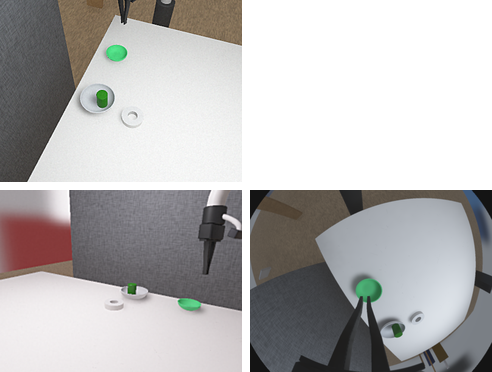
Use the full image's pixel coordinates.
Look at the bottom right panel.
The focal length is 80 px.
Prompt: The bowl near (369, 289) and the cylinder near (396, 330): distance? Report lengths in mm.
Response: 206 millimeters

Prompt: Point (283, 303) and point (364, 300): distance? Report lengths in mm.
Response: 381 millimeters

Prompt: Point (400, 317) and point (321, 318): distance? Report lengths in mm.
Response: 455 millimeters

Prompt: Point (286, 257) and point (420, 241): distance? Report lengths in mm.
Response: 1918 millimeters

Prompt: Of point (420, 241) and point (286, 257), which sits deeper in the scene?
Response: point (286, 257)

